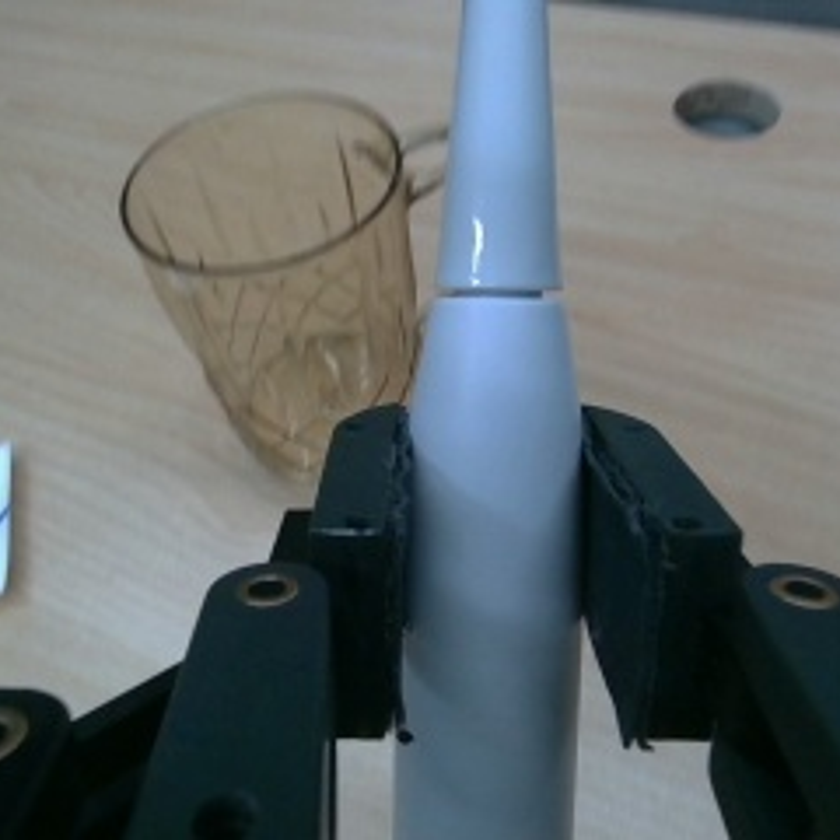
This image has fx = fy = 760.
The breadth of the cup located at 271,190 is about 79 millimetres.
